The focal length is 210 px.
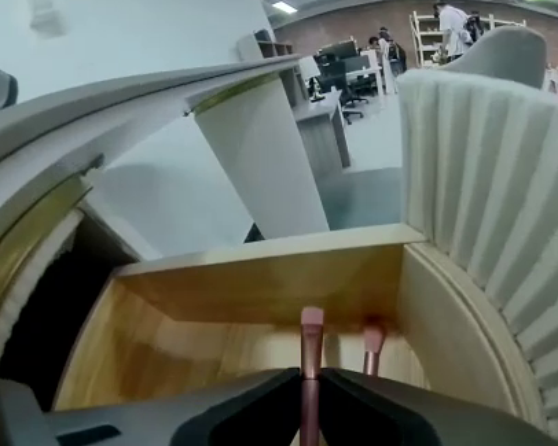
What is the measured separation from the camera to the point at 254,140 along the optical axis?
0.613m

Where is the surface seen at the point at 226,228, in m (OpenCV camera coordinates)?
(-0.270, 0.024, 1.076)

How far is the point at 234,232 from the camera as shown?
112.3 cm

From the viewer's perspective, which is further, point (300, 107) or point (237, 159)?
point (300, 107)

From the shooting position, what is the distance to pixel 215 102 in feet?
1.783

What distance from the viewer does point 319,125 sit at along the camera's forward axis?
1.374 metres

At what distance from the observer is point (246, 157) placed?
0.640 meters

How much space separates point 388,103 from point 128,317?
4839 mm

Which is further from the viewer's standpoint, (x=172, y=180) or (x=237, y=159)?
(x=172, y=180)

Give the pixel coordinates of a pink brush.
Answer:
(312, 330)

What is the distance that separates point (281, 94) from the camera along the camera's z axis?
1.966 feet

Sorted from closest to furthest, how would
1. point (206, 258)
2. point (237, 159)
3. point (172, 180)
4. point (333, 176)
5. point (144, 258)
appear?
1. point (206, 258)
2. point (144, 258)
3. point (237, 159)
4. point (172, 180)
5. point (333, 176)

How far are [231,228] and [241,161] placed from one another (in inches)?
20.74

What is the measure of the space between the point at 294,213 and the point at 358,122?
10.170 ft

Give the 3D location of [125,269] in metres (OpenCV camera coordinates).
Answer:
(-0.164, 0.042, 0.199)

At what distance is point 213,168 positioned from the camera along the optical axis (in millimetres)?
1042

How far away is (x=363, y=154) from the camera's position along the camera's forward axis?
2.180m

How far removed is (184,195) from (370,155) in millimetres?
1924
